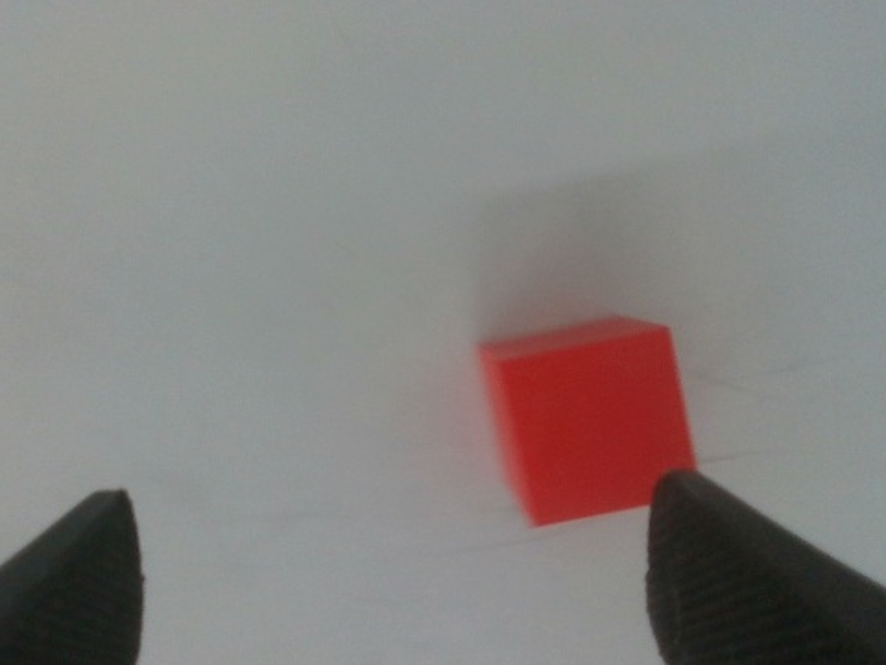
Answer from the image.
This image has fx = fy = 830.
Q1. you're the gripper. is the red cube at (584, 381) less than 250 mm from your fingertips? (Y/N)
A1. Y

